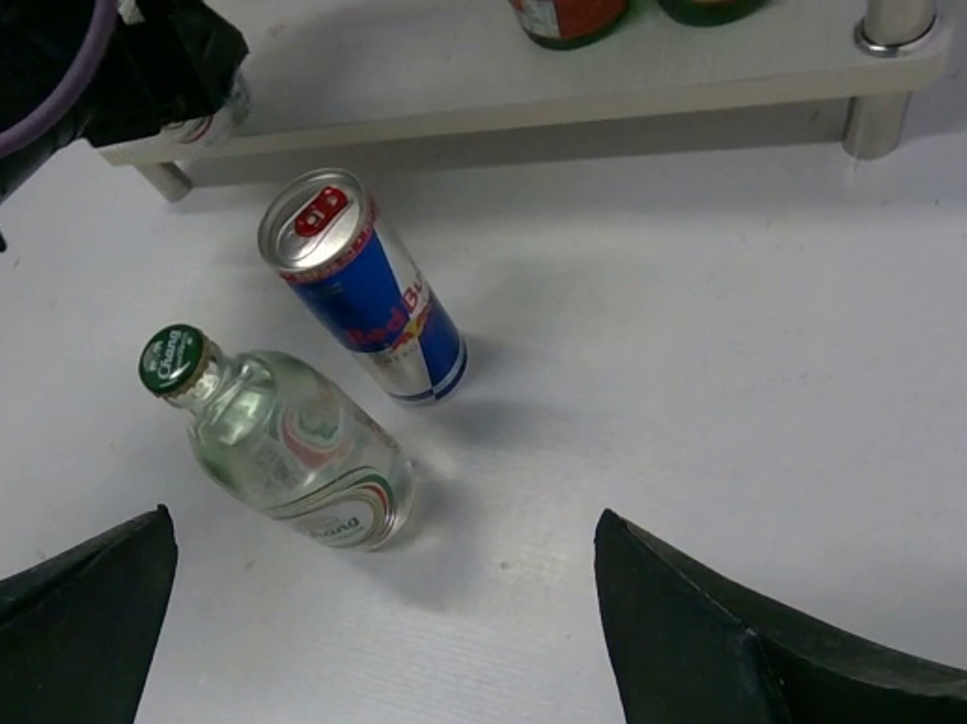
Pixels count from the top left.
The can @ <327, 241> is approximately 48 mm in width.
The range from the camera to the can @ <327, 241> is 296 mm.
